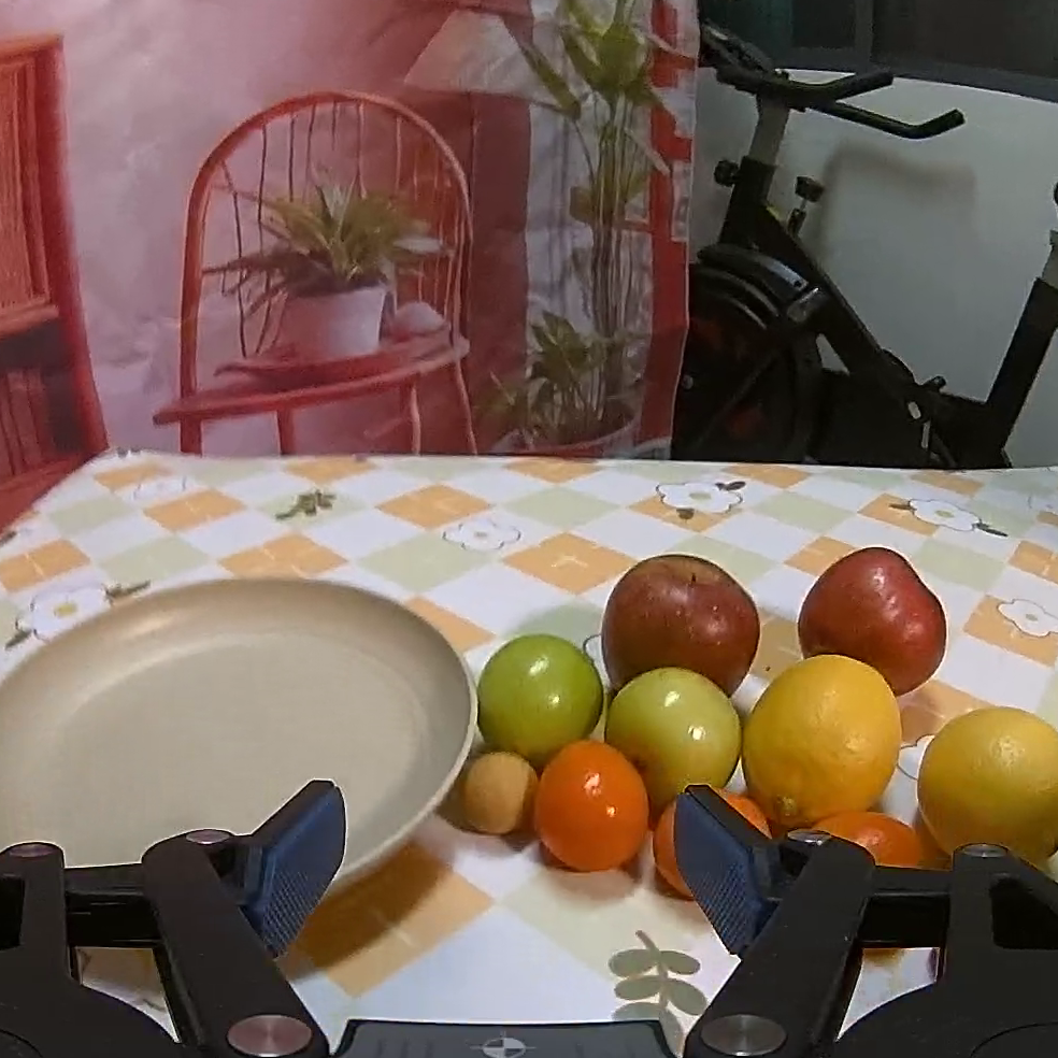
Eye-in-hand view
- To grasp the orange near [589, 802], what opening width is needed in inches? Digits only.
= 1.4
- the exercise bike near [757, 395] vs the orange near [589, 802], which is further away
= exercise bike
